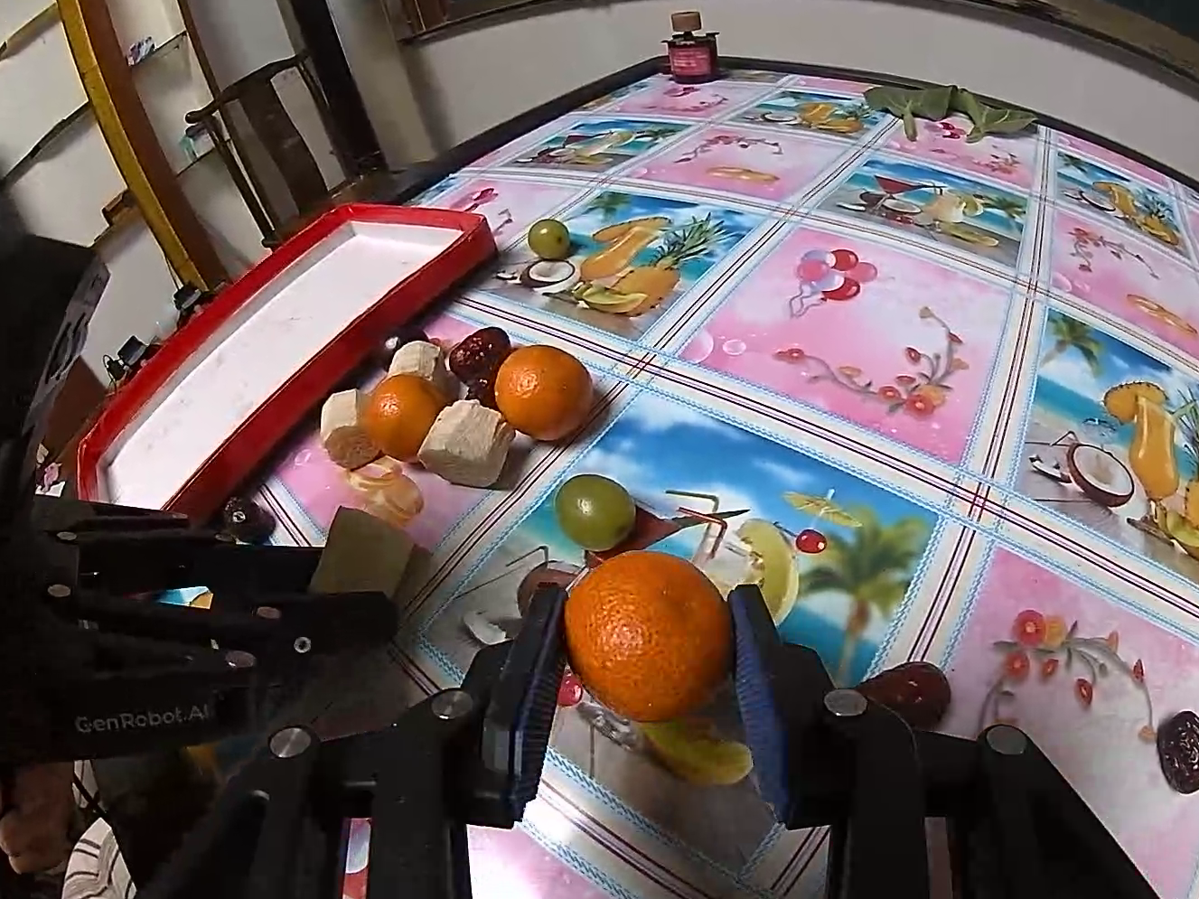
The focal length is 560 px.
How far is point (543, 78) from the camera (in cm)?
146.7
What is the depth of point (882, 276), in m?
0.25
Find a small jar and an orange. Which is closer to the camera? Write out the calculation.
Small jar: at (691, 52), depth ≈ 51.4 cm
Orange: at (646, 623), depth ≈ 10.2 cm
Depths: 10.2 < 51.4
Closer: orange
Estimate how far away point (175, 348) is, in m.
0.31
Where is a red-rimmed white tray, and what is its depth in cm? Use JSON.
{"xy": [239, 375], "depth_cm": 29.3}
